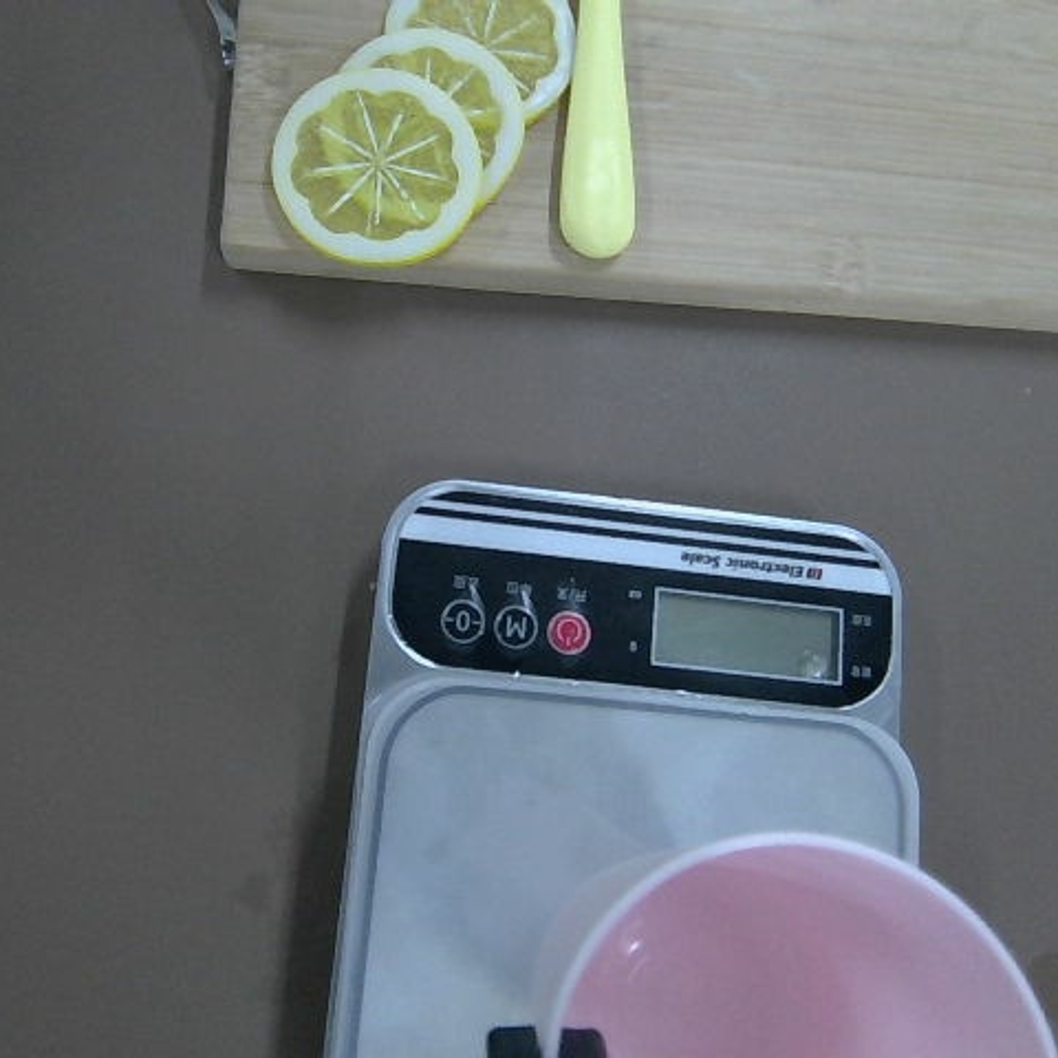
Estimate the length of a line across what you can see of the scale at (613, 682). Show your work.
Real size ≈ 14.4 cm
Edges: (357, 764), (917, 827)
Apparent size = √((917 − 357)² + (827 − 764)²) = 564 px
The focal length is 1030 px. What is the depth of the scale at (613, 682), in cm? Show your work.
Depth = focal length × real size ÷ apparent size = 1030 × 14.4 ÷ 564 = 26.3 cm
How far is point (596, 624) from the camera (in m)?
0.278
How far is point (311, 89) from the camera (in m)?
0.289
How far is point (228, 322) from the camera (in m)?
0.303
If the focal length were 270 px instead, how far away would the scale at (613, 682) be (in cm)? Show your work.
Depth = focal length × real size ÷ apparent size = 270 × 14.4 ÷ 564 = 6.9 cm
